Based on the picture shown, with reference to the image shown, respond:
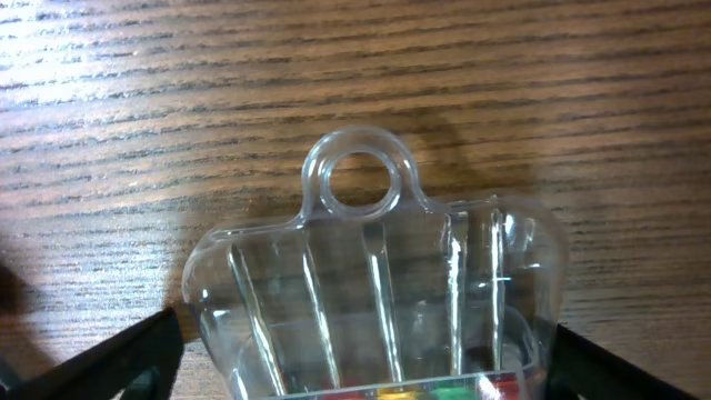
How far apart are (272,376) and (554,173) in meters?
0.09

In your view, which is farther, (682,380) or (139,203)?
(682,380)

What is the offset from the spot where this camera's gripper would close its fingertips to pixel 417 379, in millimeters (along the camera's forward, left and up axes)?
(0, -17, -13)

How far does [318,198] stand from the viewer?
80mm

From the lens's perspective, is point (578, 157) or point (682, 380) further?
point (682, 380)

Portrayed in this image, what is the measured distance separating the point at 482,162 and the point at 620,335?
0.07 m

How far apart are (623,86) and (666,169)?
0.02m

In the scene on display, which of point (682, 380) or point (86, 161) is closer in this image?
point (86, 161)

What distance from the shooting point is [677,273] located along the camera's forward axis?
91 mm

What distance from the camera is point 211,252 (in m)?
0.08

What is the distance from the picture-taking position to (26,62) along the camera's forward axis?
0.07 meters

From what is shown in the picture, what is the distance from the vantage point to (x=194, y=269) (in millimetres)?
86

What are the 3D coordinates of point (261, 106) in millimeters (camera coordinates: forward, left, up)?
(73, 18, 19)

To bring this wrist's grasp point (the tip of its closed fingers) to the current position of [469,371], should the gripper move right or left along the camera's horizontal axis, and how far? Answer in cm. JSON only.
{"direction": "right", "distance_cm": 3.1}

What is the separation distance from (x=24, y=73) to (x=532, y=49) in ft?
0.32

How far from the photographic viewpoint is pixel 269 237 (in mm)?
82

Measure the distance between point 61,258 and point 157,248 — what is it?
0.02 metres

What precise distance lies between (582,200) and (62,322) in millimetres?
135

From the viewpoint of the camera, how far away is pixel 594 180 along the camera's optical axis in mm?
80

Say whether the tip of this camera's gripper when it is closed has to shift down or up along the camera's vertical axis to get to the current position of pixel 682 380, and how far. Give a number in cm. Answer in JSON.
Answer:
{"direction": "down", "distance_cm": 2.0}

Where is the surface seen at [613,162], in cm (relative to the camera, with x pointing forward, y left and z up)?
(7.8, -5.7, 0.8)

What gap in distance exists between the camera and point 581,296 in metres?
0.09

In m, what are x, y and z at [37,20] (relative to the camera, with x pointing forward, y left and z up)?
(0.065, 0.057, 0.032)

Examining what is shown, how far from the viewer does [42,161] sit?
0.08m

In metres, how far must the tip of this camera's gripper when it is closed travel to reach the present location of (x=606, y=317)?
0.07
